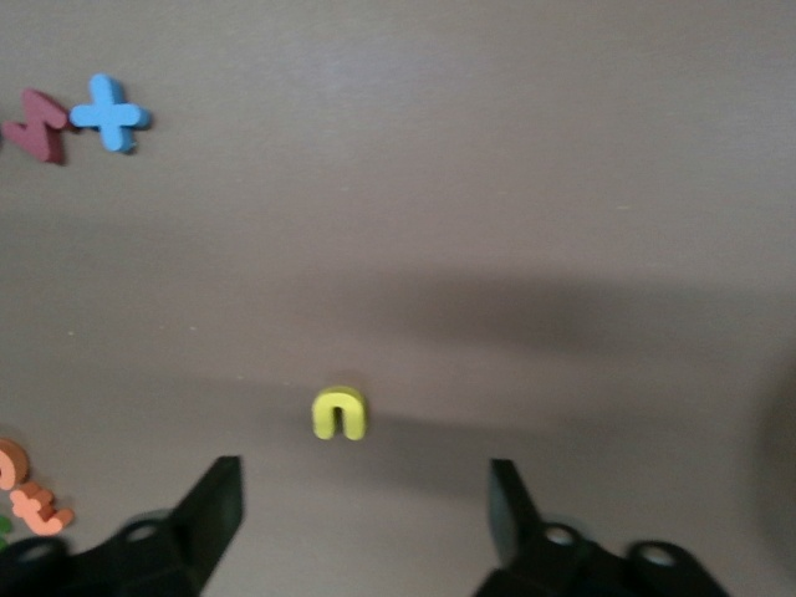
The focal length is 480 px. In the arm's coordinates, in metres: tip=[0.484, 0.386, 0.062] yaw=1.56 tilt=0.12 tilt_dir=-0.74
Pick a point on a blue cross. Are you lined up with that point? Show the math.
Blue cross: at (111, 111)
Spot straight below the gripper: (388, 397)
Error right in the image ≈ -0.114 m
Error up in the image ≈ 0.130 m
Image right, in the arm's axes = (cos(yaw), sin(yaw)) = (cos(1.56), sin(1.56)) = (0.011, 1.000)
Image up, in the arm's axes = (-sin(yaw), cos(yaw)) = (-1.000, 0.011)
Move = error right · image right + error up · image up = -0.114 · (0.011, 1.000) + 0.130 · (-1.000, 0.011) = (-0.131, -0.113) m
Target = tip + move = (0.484, 0.386) + (-0.131, -0.113) = (0.353, 0.273) m
Distance to move = √((-0.131)² + (-0.113)²) = 0.173 m
Lined up (within 0.02 m)? 0.173 ≥ 0.02, so no
